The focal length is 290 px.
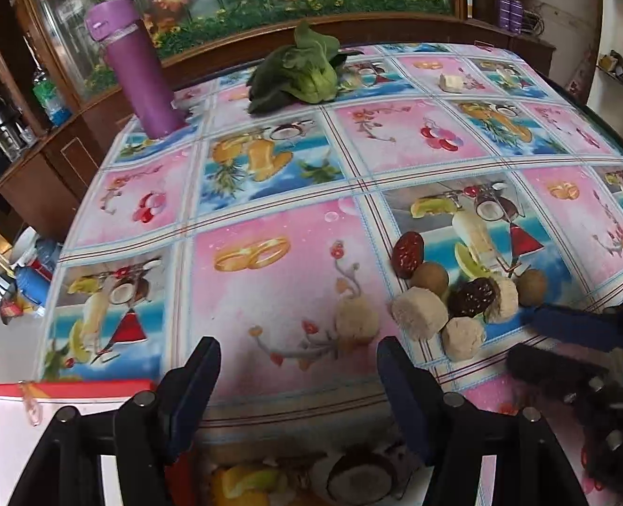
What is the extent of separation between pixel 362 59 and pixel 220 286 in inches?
16.28

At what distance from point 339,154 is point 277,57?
12.4 centimetres

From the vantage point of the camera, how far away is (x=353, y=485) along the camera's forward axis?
0.337 feet

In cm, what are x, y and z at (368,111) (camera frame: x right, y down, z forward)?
(6.4, -15.7, 28.9)

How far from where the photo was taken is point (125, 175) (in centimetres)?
28.9

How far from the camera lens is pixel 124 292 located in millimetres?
189

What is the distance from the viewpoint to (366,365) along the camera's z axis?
0.140 meters

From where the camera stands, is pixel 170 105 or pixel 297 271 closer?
pixel 297 271

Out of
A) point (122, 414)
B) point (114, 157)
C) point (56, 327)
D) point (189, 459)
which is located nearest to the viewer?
point (122, 414)

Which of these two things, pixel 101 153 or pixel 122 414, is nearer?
pixel 122 414

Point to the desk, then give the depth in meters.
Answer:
(282, 222), 0.205 meters

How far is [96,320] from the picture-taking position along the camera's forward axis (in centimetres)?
17.3

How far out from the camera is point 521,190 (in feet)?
0.644

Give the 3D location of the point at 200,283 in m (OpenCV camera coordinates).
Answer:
(-0.074, 0.020, 0.184)

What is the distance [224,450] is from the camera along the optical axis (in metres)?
0.119

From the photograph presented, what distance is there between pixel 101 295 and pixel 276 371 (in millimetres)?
159

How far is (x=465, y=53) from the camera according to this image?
0.382 metres

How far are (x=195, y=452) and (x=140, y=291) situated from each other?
123 mm
